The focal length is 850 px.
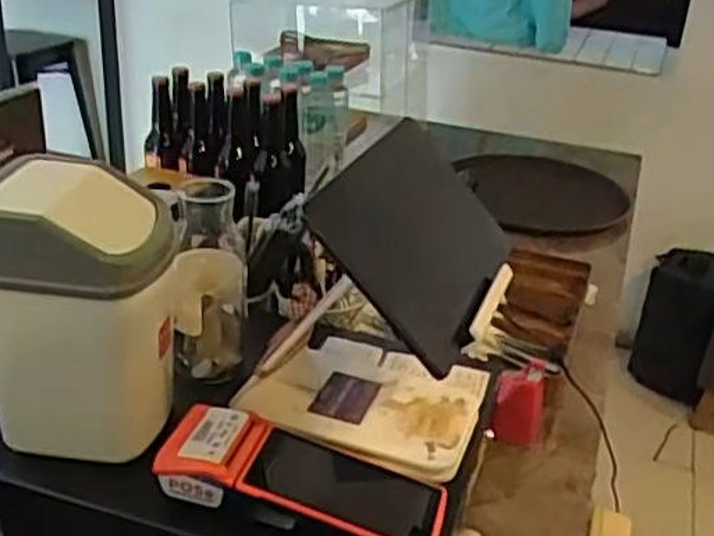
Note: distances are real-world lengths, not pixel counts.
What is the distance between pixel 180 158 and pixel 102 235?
1.940 feet

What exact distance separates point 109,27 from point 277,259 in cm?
164.7

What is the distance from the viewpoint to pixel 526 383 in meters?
0.900

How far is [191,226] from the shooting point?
2.682 feet

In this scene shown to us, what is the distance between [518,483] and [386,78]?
1174 millimetres

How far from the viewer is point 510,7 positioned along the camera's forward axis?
282.3 cm

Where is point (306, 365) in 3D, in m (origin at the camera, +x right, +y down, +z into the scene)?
(-0.047, 0.092, 0.798)

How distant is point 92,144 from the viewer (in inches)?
111.48

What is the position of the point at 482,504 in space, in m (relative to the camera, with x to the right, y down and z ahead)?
(0.124, 0.234, 0.833)

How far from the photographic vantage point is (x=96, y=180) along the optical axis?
2.188 ft

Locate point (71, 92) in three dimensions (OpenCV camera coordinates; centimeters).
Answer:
(-92.7, -57.0, 276.2)

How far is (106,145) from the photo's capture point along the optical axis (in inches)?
112.15

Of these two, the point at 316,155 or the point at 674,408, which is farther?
the point at 674,408

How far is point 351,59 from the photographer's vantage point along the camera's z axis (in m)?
1.703

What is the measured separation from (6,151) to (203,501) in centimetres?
47.0

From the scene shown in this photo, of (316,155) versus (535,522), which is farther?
(316,155)

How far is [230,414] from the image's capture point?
2.251ft

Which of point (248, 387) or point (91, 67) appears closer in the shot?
point (248, 387)

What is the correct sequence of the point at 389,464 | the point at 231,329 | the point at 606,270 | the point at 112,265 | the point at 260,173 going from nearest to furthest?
1. the point at 112,265
2. the point at 389,464
3. the point at 231,329
4. the point at 260,173
5. the point at 606,270

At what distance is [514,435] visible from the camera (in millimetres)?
939

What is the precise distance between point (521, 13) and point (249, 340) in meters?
2.277

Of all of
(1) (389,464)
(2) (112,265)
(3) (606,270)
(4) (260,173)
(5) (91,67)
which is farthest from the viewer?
(5) (91,67)

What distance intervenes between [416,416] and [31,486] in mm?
329
